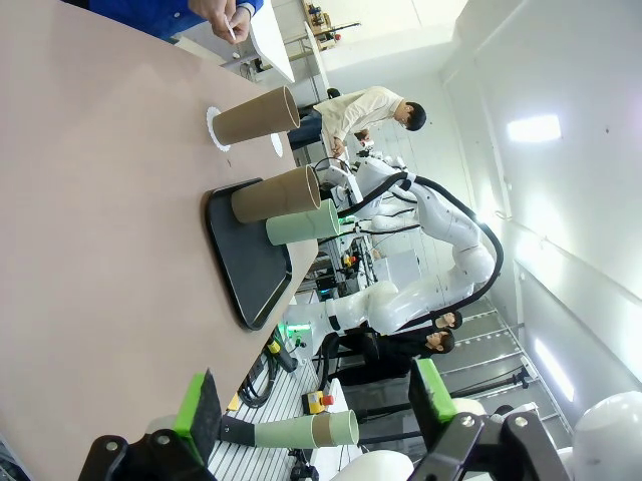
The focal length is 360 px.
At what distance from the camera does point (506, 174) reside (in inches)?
156.48

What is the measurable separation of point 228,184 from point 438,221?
622 millimetres

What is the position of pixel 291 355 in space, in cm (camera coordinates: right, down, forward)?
(-9.0, 35.9, 113.9)

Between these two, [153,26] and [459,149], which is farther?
[459,149]

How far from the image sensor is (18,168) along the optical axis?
0.24m

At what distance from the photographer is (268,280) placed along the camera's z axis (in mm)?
767

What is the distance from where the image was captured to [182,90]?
56.8cm

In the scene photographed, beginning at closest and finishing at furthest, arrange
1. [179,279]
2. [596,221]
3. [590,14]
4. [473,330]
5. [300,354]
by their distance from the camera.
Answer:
1. [179,279]
2. [300,354]
3. [590,14]
4. [596,221]
5. [473,330]

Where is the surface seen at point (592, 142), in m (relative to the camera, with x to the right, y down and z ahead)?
(2.088, -0.776, 2.143)

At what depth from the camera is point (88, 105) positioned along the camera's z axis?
0.34 meters

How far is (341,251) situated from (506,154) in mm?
2615

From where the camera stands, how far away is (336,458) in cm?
120.2

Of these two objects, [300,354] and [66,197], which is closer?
[66,197]

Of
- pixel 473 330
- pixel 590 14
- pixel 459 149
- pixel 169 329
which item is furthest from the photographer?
pixel 459 149

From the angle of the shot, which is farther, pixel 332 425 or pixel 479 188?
pixel 479 188

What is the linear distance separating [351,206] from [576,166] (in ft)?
8.46

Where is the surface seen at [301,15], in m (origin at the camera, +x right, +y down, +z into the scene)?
(-0.216, -2.792, 3.832)

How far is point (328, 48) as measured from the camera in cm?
424.2

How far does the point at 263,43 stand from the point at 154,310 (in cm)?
121.4

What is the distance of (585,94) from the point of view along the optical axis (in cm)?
203.9

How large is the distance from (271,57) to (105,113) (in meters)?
1.13

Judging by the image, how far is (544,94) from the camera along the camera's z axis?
2.62 m

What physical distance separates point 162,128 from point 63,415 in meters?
0.41
